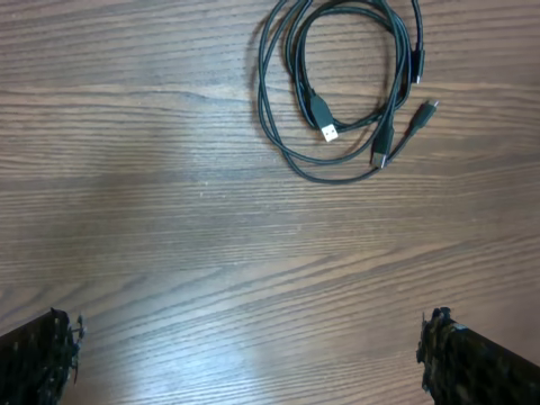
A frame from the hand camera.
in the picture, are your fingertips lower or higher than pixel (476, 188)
The fingertips are lower in the picture.
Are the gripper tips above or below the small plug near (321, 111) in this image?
In the image, the gripper tips are below the small plug near (321, 111).
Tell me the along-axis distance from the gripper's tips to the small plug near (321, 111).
About 25.0 centimeters along the axis.
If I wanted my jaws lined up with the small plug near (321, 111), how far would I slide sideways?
Something like 5.9 centimeters right.
